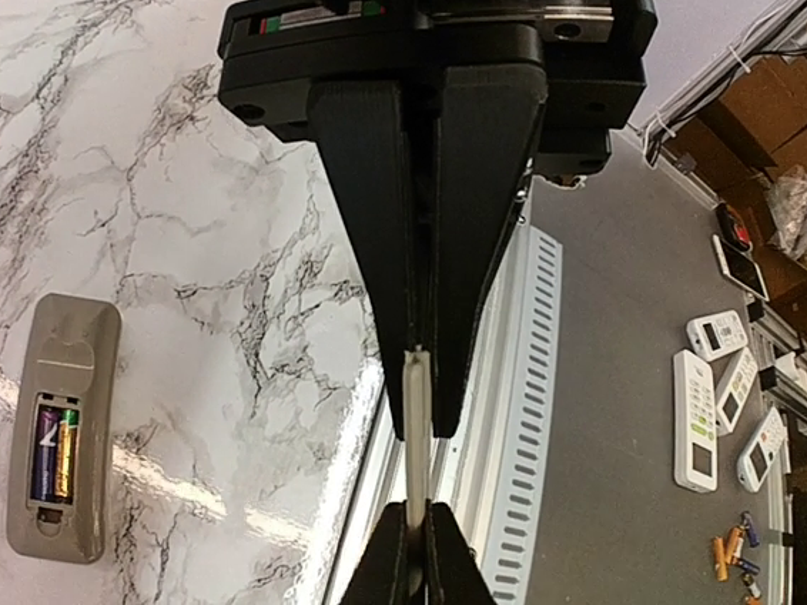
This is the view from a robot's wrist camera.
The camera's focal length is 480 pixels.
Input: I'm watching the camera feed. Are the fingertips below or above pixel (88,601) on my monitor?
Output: The fingertips appear above pixel (88,601) in the image.
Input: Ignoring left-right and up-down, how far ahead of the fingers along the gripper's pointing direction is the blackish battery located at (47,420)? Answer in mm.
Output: The blackish battery located at (47,420) is 64 millimeters ahead.
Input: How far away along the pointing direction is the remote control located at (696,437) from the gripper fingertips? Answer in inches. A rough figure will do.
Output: That'd be 9 inches.
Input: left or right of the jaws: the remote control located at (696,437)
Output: For the remote control located at (696,437), it's right.
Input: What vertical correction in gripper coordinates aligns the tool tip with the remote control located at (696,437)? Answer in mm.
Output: The up/down move of the end effector in its own frame that lines it up with the remote control located at (696,437) is 203 millimeters down.
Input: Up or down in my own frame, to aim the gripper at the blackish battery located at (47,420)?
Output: In the gripper's frame, pointing straight at the blackish battery located at (47,420) requires the gripper to move down.
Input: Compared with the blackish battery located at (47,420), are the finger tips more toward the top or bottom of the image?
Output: The finger tips are nearer the bottom of the image than the blackish battery located at (47,420).
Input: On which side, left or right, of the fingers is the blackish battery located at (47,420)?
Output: Left, I think.
